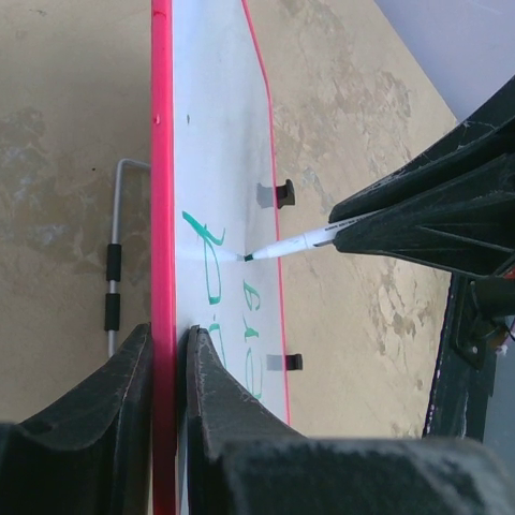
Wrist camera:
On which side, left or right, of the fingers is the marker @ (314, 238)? For the marker @ (314, 238), it's right.
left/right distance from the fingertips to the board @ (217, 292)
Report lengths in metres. About 0.016 metres right.
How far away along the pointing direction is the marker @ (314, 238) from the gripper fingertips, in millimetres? Approx. 87 millimetres.
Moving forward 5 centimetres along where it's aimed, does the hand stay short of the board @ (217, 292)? no
